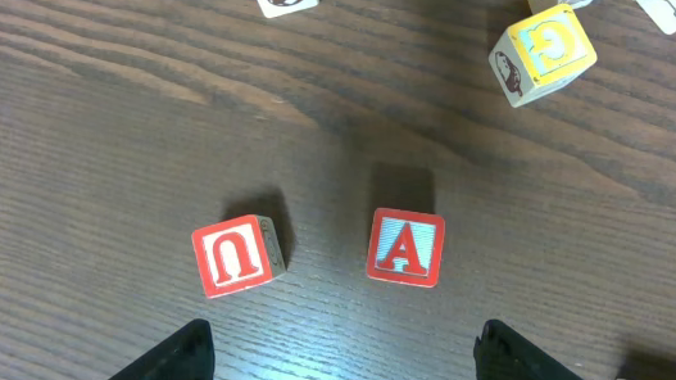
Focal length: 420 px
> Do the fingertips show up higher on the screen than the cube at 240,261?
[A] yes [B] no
[B]
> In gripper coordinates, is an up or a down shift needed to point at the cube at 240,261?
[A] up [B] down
[B]
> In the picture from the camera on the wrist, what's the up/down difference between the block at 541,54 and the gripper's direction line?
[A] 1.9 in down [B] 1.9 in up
[B]
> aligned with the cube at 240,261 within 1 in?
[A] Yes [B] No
[B]
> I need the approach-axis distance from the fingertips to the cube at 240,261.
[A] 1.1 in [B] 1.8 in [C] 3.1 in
[C]
